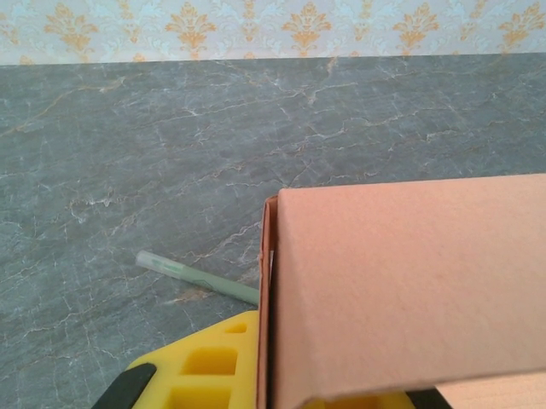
Tell me whether the spot at pixel (78, 127) is closer to the camera than the spot at pixel (123, 360).
1: Yes
2: No
Answer: 2
How far is the spot at pixel (519, 285) from where the picture was taken?
1: 0.048 m
2: 0.031 m
Answer: 1
For this image, is the spot at pixel (162, 39) less than 0.7 m away from the camera?
1: No
2: Yes
Answer: 2
Check: the spot at pixel (349, 195) nearer than 0.1 m to camera?
1: No
2: Yes
Answer: 2
